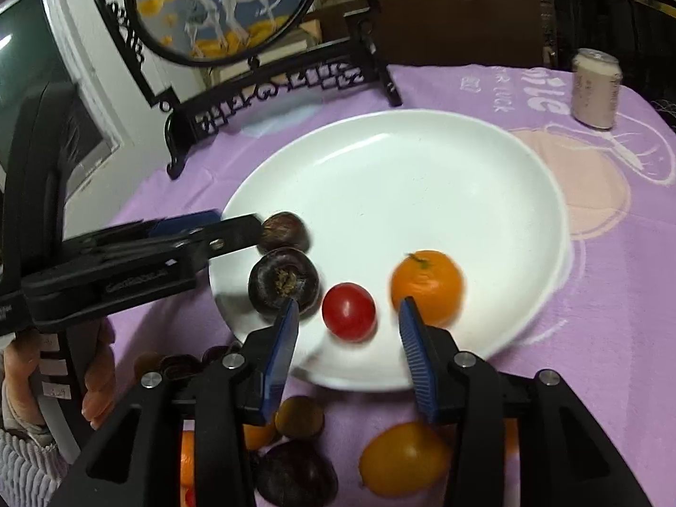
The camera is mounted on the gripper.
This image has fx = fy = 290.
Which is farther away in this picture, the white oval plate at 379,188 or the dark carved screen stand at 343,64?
dark carved screen stand
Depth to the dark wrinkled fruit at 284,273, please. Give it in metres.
0.169
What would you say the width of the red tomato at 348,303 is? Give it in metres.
0.029
